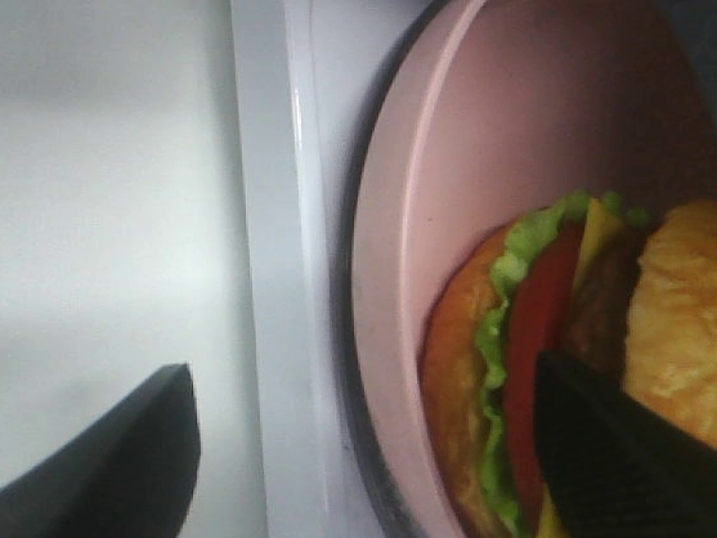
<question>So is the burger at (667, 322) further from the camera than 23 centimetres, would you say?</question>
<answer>No</answer>
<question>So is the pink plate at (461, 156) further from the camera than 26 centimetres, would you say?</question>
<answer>No</answer>
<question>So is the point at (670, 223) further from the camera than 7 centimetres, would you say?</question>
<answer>Yes</answer>
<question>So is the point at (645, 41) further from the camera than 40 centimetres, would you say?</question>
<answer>No</answer>
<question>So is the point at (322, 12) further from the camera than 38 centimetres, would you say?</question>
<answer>No</answer>
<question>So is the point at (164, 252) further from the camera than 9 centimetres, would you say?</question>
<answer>Yes</answer>
